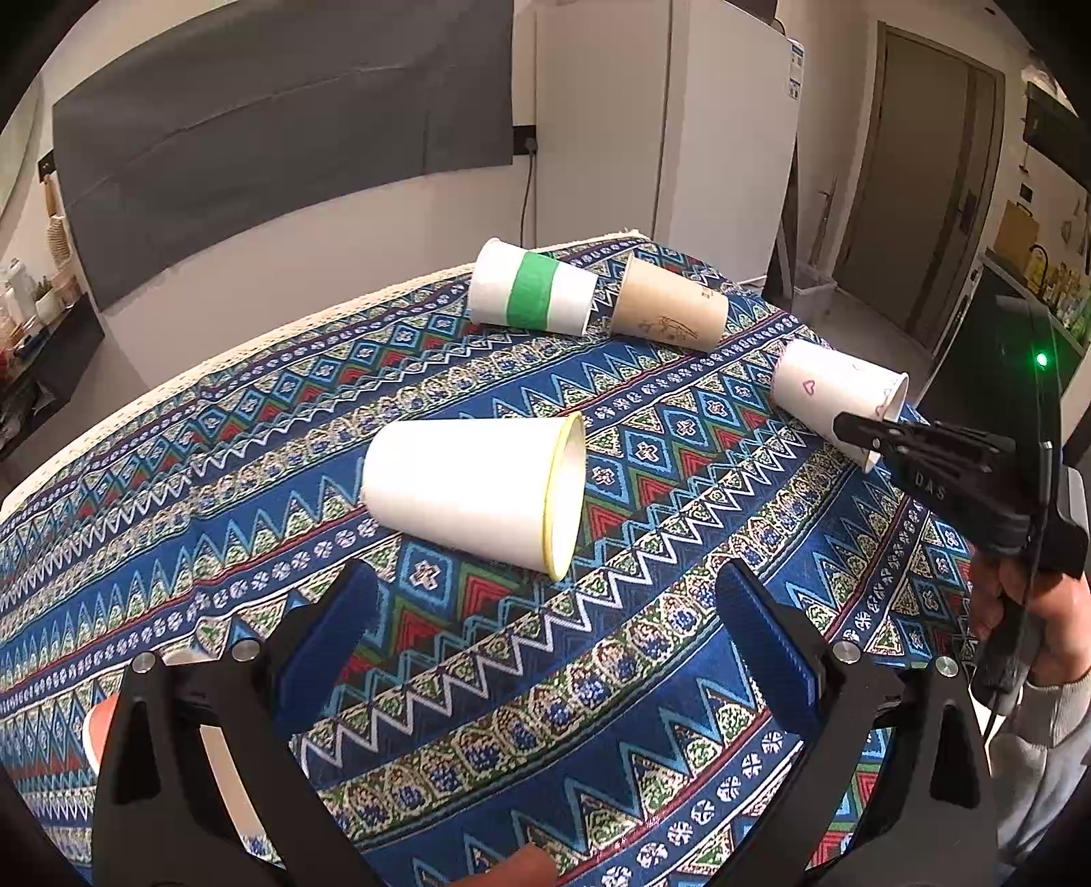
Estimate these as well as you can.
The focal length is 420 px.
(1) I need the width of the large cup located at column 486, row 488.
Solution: Around 5.6 centimetres.
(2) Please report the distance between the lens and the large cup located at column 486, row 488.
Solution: Around 15.5 centimetres.
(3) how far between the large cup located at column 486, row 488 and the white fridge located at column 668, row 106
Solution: Around 80.5 centimetres.
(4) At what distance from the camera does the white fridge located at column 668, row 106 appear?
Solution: Around 56.6 centimetres.
